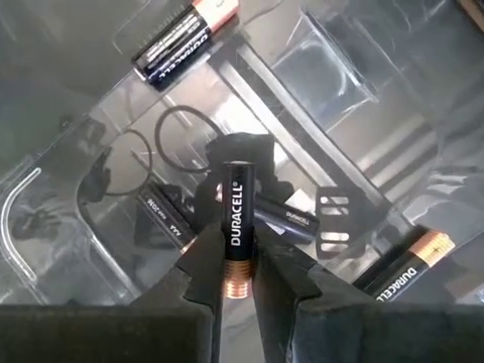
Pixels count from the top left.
Input: How long is the dark battery please in mm?
Output: Approx. 43 mm.
Input: How far away does the dark battery sit from the point where this was shot in mm?
Output: Approx. 102 mm.
